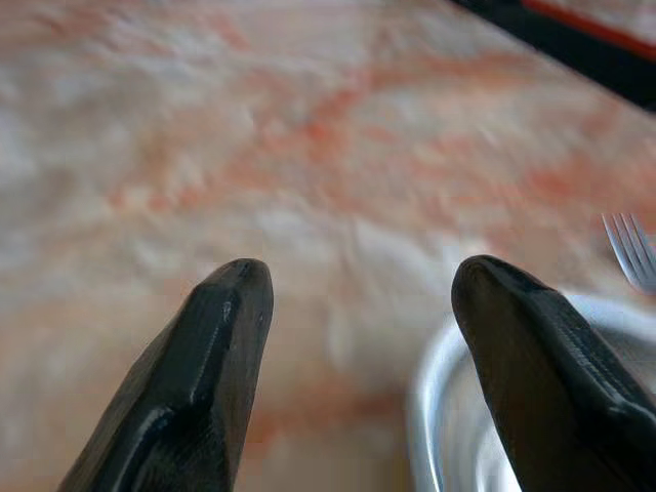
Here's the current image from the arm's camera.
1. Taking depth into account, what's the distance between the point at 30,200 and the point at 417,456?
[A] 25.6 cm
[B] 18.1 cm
[A]
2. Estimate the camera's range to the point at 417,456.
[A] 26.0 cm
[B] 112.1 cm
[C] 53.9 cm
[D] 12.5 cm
[D]
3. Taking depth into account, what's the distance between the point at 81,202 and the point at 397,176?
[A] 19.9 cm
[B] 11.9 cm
[A]
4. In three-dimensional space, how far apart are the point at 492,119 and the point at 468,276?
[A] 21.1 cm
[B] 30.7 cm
[B]
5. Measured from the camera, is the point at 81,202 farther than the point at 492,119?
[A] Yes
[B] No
[B]
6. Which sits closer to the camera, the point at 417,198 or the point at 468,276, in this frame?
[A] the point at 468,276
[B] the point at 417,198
[A]
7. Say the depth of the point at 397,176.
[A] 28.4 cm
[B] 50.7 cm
[A]
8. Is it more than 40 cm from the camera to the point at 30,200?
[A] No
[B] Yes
[A]
